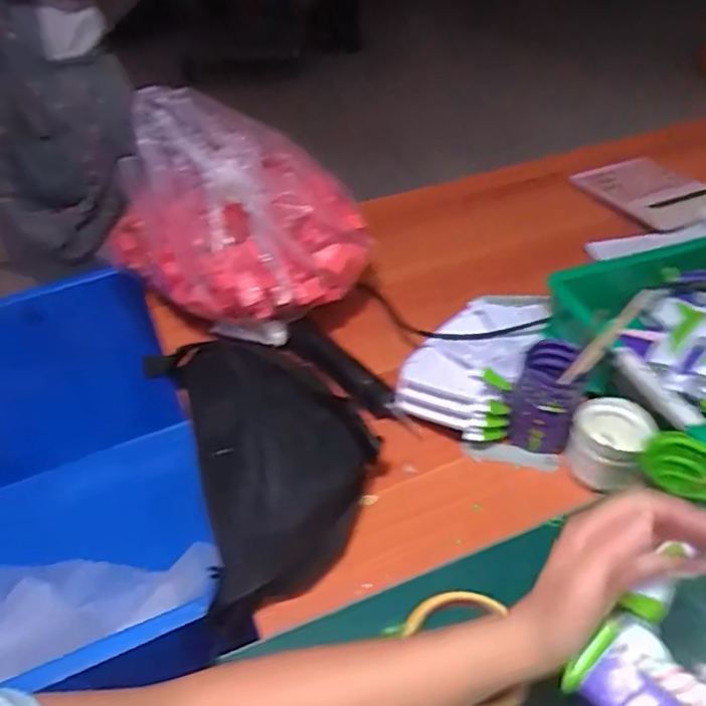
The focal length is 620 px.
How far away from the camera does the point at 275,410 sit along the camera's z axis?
1.855 feet

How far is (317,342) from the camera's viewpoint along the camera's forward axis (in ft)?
2.160

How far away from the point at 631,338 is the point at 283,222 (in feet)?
1.260

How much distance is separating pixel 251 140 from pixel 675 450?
494mm

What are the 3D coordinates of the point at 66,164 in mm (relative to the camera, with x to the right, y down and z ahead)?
(-557, -367, 1211)

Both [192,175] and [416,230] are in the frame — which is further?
[416,230]

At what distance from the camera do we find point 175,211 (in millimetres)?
705

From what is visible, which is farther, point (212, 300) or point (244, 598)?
point (212, 300)

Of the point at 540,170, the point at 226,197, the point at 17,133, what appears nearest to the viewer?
the point at 226,197

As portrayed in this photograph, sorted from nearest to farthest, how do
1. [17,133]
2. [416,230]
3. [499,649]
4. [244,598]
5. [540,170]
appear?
[499,649] < [244,598] < [416,230] < [540,170] < [17,133]

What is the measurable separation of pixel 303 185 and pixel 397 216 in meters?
0.301

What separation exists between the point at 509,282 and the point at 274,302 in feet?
1.184

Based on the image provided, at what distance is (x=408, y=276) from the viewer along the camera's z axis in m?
0.825

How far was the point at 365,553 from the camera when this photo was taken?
536 mm

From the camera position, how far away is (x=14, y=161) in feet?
4.007

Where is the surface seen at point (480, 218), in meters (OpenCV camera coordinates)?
(0.187, -0.198, 0.915)

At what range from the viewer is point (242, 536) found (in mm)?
501

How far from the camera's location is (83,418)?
42.32 inches

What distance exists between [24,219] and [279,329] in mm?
865

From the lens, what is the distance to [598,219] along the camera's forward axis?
917 millimetres

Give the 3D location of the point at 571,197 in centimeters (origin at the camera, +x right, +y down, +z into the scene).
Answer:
(33.3, -23.7, 94.6)

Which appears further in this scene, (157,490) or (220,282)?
(157,490)

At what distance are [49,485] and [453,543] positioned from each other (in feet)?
2.665
